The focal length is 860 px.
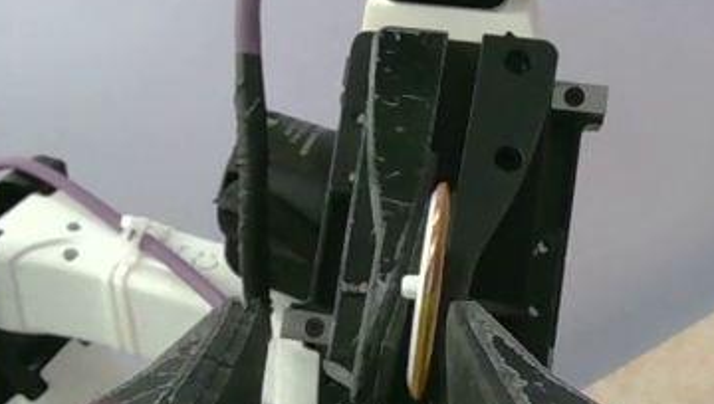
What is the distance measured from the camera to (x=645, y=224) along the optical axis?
2.498ft

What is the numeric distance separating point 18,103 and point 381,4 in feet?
1.877

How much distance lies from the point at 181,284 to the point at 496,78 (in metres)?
0.209

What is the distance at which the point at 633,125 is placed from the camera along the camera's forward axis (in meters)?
0.733

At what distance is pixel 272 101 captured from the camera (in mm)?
746

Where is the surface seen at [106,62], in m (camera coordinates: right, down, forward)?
(-0.216, -0.121, 0.743)

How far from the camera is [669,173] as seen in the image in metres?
0.745

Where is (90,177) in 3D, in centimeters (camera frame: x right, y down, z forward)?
(-24.0, -2.2, 77.8)

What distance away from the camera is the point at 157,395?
9.8cm

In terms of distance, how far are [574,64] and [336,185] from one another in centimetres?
51.3

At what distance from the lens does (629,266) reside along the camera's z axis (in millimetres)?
776

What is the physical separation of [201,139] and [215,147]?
0.046 feet

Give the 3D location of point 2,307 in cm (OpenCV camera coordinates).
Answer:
(-17.2, 5.1, 41.8)

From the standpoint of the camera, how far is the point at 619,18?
705mm

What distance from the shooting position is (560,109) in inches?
10.01

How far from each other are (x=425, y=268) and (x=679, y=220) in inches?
25.07

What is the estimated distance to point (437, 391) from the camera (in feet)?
0.548

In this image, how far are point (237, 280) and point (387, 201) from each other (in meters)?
0.195
